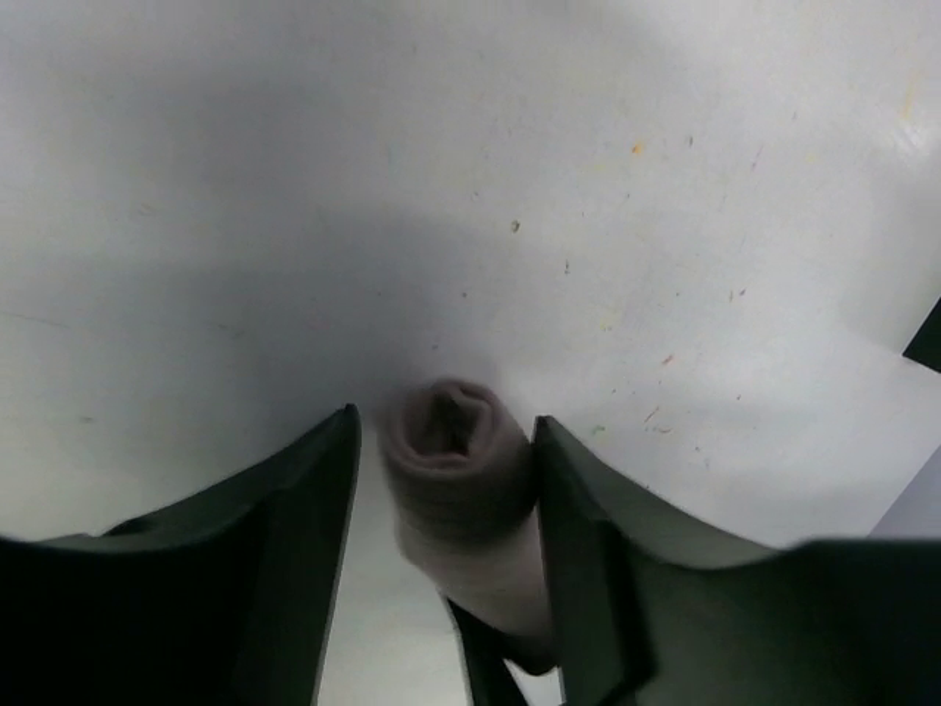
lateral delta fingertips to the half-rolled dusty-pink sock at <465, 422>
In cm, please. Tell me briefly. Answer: Maybe 0.5 centimeters right.
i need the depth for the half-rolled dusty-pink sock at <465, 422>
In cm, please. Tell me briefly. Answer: Looks like 15.8 centimeters.
